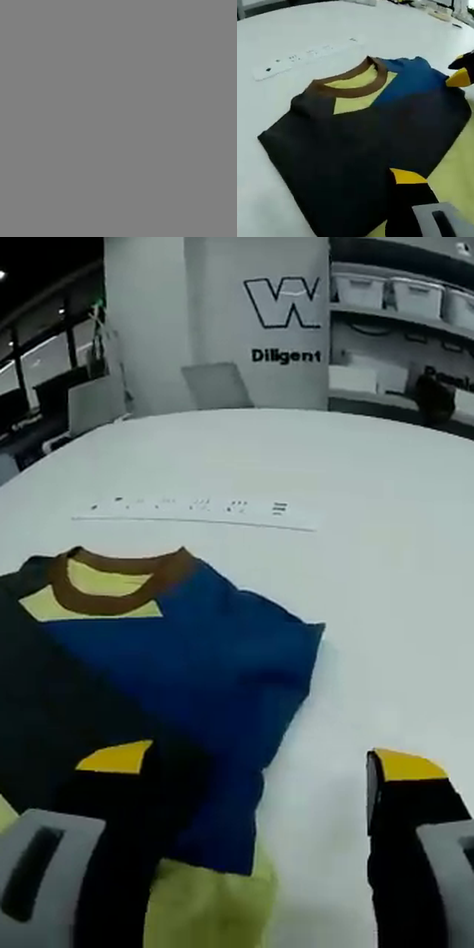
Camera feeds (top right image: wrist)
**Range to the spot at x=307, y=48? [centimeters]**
32.3 cm

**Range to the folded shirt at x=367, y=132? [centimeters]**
18.6 cm

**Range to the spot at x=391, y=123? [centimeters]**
19.9 cm

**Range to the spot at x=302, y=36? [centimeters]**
37.2 cm

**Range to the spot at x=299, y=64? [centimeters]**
27.7 cm

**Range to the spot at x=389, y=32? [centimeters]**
46.0 cm

